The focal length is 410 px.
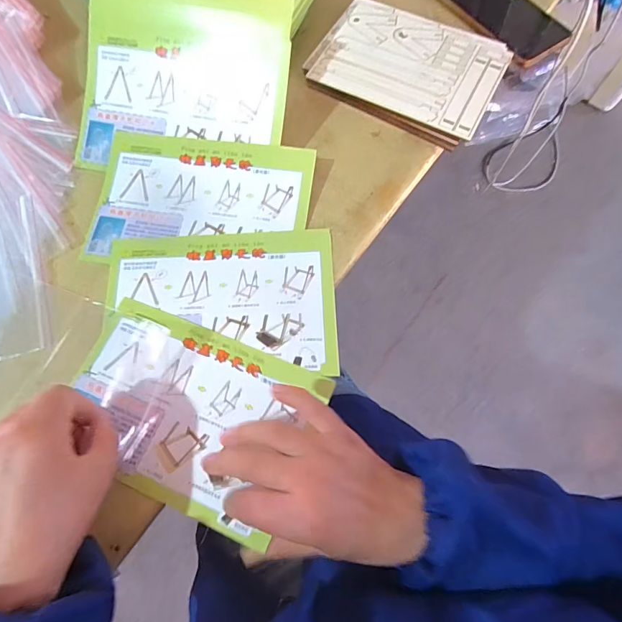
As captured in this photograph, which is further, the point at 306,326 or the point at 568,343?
the point at 568,343

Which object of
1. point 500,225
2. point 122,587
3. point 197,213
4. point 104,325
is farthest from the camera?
point 500,225

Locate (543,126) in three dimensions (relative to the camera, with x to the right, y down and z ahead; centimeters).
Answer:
(68.5, -54.2, 123.7)

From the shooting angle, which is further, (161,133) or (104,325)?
(161,133)

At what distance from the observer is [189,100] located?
0.419m

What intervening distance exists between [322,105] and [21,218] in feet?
1.085

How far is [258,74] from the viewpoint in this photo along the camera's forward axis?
15.84 inches

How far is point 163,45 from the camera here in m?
0.413

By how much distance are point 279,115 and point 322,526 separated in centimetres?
36.4

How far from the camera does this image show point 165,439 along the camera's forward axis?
32.6 cm

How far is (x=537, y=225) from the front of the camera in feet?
3.992

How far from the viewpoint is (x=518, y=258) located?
113.1 centimetres

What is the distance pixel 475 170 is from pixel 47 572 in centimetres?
139.2

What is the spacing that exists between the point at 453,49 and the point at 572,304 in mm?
893

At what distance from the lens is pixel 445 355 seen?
109.6 centimetres

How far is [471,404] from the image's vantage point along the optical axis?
984mm

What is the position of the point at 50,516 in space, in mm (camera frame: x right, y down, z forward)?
(-159, 126, 241)

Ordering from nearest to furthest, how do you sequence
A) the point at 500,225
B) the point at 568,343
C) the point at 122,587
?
the point at 122,587, the point at 568,343, the point at 500,225

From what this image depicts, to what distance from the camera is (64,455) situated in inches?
10.07

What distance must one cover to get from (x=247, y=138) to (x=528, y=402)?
3.175ft

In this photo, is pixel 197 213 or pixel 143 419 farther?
pixel 197 213

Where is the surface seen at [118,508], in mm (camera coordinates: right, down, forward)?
(-149, 153, 306)

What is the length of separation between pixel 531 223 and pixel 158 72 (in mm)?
1136
